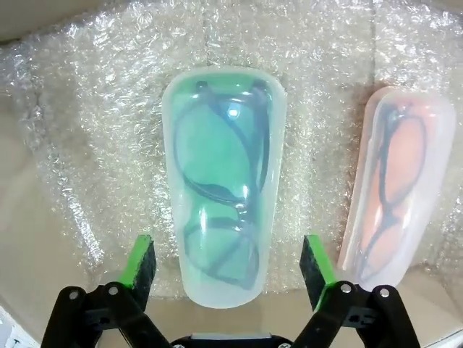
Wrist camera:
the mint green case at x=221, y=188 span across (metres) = 0.07
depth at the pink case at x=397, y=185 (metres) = 0.14
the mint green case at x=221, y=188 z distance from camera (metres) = 0.14
